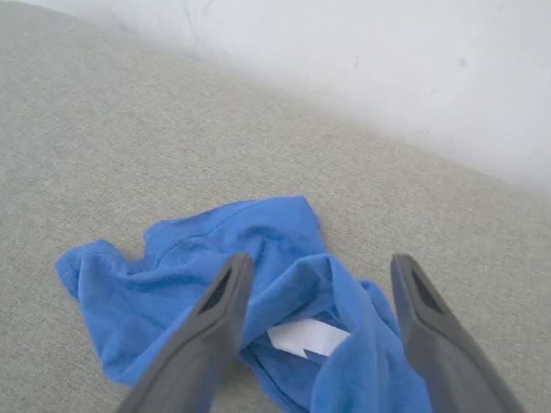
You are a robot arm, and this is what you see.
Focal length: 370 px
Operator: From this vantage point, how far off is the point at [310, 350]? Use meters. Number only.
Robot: 0.222
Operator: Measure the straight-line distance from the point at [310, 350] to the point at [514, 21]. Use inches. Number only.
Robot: 14.8
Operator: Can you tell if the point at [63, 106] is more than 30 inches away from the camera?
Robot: No.
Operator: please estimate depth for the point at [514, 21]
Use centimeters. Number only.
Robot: 34.4
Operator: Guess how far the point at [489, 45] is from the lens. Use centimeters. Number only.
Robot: 37.3
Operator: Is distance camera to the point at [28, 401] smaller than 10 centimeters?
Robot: No.
